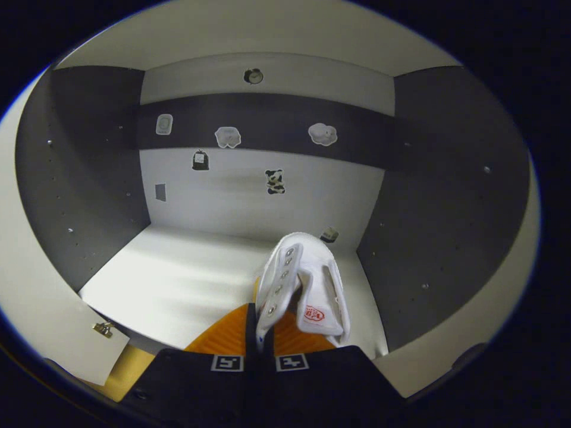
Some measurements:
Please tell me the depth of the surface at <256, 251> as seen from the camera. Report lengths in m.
The camera is 0.363m from the surface at <256, 251>.
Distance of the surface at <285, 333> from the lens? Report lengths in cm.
9.0cm.
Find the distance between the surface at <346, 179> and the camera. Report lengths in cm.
The camera is 33.9cm from the surface at <346, 179>.
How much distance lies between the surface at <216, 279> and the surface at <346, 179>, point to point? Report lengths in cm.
Just about 30.0cm.
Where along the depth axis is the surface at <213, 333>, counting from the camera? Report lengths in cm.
The camera is 8.4cm from the surface at <213, 333>.
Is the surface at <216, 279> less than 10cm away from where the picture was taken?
nope
